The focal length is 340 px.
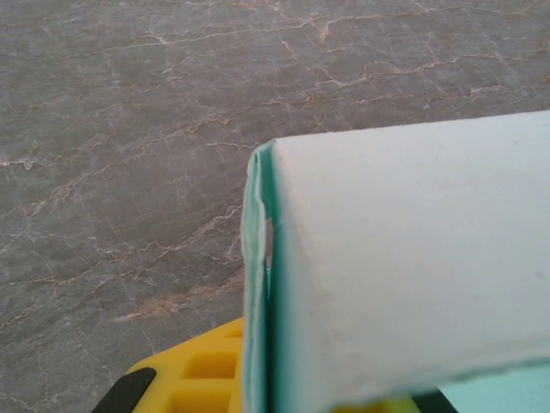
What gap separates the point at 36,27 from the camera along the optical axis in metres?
0.260

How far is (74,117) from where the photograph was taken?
22.6cm

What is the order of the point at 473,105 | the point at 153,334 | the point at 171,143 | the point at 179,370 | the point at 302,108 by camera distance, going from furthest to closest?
the point at 473,105
the point at 302,108
the point at 171,143
the point at 153,334
the point at 179,370

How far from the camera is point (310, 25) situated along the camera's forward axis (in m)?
0.299

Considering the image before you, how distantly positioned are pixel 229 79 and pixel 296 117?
60 mm

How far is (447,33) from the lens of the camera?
1.044 ft

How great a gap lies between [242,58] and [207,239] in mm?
156

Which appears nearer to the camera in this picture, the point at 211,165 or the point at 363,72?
the point at 211,165

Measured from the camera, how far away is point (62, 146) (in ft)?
0.705

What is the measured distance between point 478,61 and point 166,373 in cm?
35.9

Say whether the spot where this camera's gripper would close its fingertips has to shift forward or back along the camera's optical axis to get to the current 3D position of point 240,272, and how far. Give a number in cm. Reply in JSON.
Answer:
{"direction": "forward", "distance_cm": 9.8}

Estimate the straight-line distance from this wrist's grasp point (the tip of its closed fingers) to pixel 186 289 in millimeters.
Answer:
103

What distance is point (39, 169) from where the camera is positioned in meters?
0.206

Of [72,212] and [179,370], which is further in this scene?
[72,212]

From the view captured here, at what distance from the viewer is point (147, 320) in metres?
0.175

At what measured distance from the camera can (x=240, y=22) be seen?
0.951 ft

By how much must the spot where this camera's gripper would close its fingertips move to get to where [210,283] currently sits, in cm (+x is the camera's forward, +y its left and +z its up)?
(9.4, 3.4, -0.8)

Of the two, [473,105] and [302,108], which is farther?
[473,105]

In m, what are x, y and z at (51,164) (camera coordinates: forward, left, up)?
(0.208, 0.137, 0.026)

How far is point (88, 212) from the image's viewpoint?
0.198 m

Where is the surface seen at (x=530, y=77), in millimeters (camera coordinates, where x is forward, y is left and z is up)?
(302, -234, 117)

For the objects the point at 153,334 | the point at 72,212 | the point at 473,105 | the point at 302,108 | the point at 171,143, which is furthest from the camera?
the point at 473,105

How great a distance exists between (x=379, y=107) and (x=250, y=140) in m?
0.108

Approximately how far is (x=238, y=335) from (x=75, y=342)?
0.131m

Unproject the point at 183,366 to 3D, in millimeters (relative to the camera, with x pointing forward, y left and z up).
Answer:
(65, 17, -31)

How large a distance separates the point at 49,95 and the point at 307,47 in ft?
0.657

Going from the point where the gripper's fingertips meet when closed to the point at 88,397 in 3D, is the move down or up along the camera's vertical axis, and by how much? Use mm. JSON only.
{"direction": "down", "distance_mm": 54}
